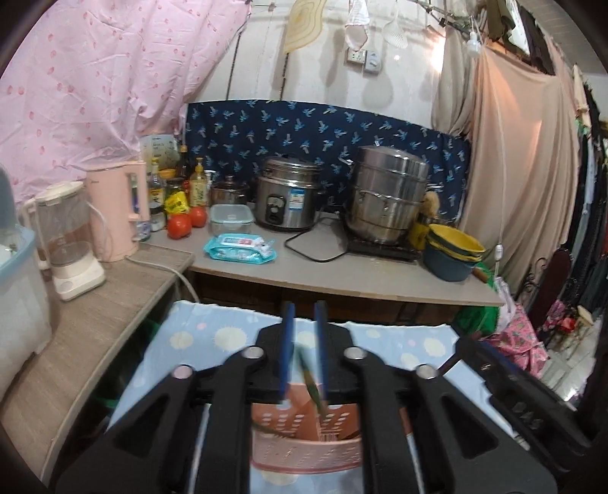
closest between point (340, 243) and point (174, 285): point (174, 285)
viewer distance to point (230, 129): 39 inches
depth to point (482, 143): 31 inches
